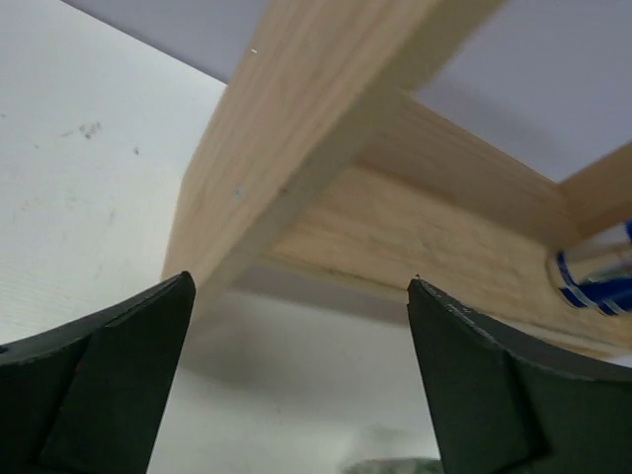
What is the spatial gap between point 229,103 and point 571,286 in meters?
0.32

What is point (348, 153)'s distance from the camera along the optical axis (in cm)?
13.1

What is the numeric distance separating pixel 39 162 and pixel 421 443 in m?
0.50

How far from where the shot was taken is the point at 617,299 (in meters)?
0.33

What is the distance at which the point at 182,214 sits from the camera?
36.0cm

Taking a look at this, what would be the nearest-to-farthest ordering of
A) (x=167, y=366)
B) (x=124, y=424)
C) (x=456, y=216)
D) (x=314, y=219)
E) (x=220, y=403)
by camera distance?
1. (x=124, y=424)
2. (x=167, y=366)
3. (x=314, y=219)
4. (x=456, y=216)
5. (x=220, y=403)

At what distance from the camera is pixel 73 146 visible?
385 mm

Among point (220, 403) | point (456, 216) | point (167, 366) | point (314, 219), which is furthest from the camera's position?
point (220, 403)

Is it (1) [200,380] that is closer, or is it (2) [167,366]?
(2) [167,366]

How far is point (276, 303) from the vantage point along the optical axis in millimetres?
427

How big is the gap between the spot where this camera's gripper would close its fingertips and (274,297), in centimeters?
28.5

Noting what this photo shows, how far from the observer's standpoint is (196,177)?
34.8cm

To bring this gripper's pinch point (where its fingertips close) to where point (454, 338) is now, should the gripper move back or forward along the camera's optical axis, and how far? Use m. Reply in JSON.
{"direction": "back", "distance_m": 0.047}

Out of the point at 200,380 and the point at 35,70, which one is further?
the point at 35,70

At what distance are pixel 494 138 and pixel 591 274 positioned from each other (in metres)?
0.36

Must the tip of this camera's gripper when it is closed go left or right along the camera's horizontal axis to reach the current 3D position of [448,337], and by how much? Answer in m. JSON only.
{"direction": "right", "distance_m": 0.043}

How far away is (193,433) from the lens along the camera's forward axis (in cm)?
32.6

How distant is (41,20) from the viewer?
43.4cm

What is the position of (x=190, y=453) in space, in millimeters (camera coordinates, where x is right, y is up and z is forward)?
(-103, -178, 318)

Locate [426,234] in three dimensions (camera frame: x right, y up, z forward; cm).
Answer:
(7.6, 0.3, 26.5)

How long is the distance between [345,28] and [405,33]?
4.6 centimetres

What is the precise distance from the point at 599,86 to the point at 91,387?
0.67 meters

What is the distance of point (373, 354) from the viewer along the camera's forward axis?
46.4 centimetres

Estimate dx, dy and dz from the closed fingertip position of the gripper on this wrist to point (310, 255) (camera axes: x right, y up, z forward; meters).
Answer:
(0.004, 0.009, 0.053)

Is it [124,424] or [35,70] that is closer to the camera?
[124,424]

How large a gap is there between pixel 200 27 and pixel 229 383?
433 mm

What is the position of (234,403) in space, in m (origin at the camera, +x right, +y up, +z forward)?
(-0.074, -0.151, 0.355)
